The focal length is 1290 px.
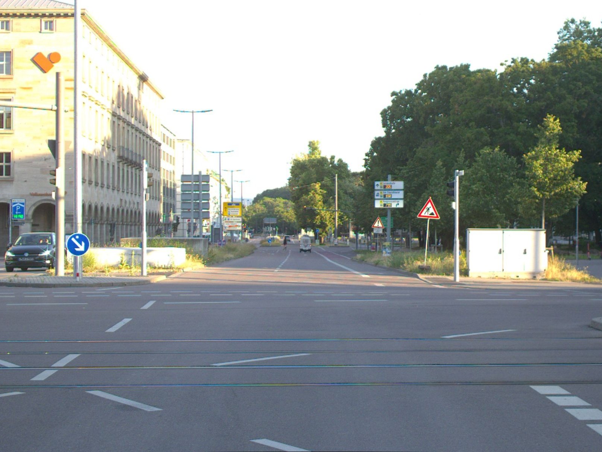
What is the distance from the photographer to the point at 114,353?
14743 millimetres

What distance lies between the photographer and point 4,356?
1429 cm

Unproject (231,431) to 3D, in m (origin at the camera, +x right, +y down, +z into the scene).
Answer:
(-0.49, 1.45, 9.16)

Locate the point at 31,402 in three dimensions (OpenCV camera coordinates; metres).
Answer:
(-2.20, 1.42, 10.52)

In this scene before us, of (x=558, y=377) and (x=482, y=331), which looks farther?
(x=482, y=331)

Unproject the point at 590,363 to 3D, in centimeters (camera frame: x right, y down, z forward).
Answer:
(305, 143, 1354)

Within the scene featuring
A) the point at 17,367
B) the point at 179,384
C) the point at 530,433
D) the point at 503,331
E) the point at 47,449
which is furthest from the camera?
the point at 503,331

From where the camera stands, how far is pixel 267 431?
9053 millimetres

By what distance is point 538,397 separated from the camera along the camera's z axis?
35.6 feet

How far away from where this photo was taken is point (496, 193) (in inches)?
2298

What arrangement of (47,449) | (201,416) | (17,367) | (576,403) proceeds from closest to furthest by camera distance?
(47,449) < (201,416) < (576,403) < (17,367)

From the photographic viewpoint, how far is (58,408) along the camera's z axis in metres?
10.1

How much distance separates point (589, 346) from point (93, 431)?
8.08 meters

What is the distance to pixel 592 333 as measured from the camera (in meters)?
17.5

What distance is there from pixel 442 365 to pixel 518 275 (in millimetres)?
32700

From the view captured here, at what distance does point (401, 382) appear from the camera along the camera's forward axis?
11891 mm

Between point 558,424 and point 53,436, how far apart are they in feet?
11.8

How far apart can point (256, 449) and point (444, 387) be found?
349 cm

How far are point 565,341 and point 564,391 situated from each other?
5.08 m

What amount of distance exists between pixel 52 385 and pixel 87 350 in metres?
3.42

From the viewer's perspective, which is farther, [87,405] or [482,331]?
[482,331]

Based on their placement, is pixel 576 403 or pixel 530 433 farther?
pixel 576 403

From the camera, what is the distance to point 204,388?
1143 cm
